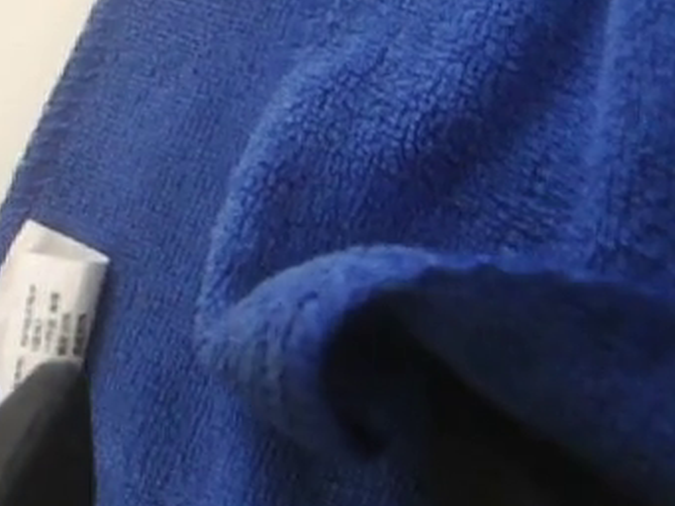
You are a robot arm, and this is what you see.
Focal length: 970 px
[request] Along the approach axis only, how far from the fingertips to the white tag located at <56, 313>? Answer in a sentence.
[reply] Ignoring sideways offset, the white tag located at <56, 313> is ahead of the fingertips along the approach axis by 3 centimeters.
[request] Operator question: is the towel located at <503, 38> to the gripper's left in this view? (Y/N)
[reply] N
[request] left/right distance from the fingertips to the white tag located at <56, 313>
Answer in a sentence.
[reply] Laterally, the white tag located at <56, 313> lies away from the gripper tips by 3 centimeters to the left.
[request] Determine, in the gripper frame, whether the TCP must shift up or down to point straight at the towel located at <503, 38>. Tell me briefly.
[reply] It's up.
